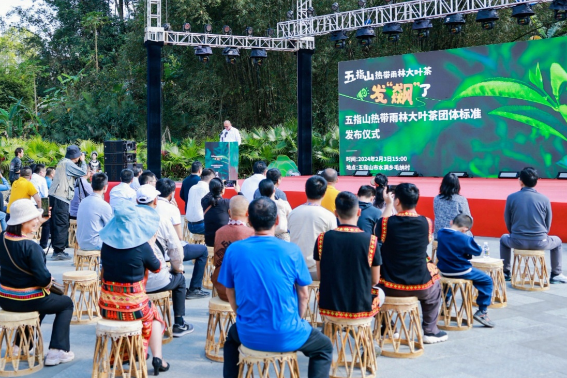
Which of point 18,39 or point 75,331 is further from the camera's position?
point 18,39

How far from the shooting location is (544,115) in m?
10.8

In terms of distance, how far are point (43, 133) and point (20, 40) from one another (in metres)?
10.5

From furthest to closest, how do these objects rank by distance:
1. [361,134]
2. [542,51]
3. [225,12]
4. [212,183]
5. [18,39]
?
[18,39] > [225,12] > [361,134] > [542,51] > [212,183]

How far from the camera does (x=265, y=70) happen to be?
17772 millimetres

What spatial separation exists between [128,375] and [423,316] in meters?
2.09

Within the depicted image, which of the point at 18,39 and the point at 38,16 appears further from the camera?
the point at 18,39

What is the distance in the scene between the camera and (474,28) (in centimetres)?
1540

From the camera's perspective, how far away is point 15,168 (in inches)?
311

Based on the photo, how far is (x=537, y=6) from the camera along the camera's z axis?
1779 centimetres

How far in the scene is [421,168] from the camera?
1231 cm

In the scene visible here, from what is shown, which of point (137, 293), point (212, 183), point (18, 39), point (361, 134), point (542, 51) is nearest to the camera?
point (137, 293)

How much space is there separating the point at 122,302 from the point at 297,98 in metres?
12.9

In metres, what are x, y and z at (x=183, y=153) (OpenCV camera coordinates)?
(-2.47, -0.87, 15.57)

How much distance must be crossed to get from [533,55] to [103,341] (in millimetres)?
9360

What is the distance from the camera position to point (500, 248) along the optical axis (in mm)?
6247

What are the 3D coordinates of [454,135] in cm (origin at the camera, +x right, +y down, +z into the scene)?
(306, -98, 1182)

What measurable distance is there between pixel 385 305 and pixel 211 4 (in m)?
13.4

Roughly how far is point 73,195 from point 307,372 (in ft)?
14.9

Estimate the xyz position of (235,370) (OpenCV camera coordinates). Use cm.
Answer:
(-25, 90, 328)

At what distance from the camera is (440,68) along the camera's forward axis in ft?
38.9

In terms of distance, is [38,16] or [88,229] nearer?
[88,229]

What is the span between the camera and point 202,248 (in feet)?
18.3
